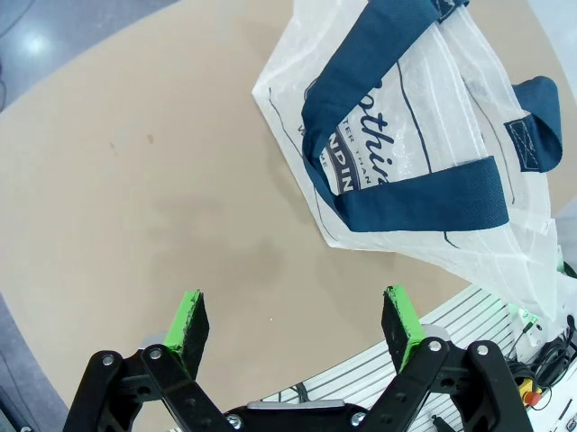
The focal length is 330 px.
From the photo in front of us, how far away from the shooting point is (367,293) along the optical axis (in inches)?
17.76

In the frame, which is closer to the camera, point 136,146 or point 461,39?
point 461,39

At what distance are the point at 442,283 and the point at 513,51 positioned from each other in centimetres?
46.3

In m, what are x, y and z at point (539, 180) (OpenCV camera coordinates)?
(0.166, -0.026, 0.169)

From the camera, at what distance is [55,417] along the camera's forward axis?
1258 mm

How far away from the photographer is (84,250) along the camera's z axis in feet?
1.33

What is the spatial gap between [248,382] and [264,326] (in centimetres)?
9.6

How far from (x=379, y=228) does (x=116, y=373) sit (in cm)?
21.8

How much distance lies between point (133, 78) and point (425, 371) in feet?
1.56

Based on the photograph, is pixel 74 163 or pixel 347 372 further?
pixel 347 372

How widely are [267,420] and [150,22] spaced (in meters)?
0.51

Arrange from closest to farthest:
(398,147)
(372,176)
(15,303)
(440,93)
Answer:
(440,93) < (398,147) < (372,176) < (15,303)

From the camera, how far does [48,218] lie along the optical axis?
39.6 centimetres

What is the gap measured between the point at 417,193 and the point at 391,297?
0.332 feet

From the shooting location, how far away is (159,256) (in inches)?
16.44

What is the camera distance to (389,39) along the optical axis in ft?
0.55

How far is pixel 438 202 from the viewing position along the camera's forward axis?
0.614 ft

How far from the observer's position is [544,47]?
1.535 ft

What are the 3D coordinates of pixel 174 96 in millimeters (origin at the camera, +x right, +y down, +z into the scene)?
(-155, -169, 407)

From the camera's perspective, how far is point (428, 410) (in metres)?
0.64

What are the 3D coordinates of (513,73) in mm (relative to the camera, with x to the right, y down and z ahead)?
(417, -273, 459)

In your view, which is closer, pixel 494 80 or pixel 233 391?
pixel 494 80

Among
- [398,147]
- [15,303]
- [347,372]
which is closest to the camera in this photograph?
[398,147]
